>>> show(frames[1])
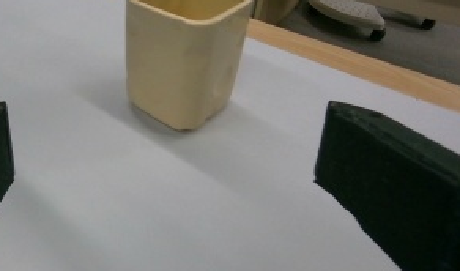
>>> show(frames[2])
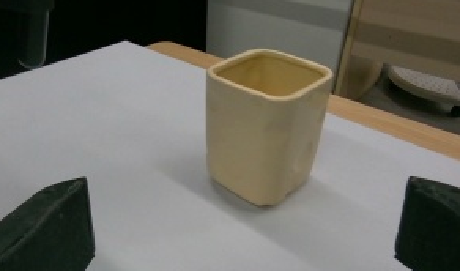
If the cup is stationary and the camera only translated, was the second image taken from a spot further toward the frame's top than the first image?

yes

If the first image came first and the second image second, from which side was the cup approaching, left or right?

left

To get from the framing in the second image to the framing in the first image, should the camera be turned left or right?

right

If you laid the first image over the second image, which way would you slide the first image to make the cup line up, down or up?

down

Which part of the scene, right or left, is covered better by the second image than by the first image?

left

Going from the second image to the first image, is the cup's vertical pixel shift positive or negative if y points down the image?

negative

